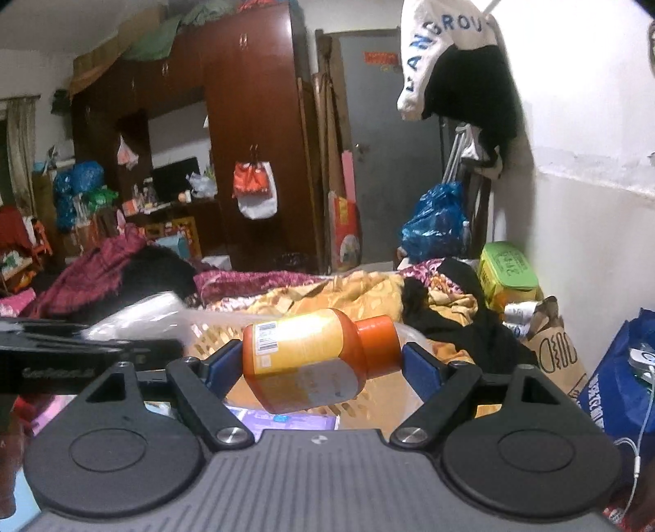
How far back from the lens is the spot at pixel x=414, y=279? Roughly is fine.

1.1 m

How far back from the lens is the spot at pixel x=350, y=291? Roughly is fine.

1.1 m

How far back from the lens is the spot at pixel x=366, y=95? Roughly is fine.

2.2 m

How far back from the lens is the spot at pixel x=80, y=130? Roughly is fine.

2.3 m

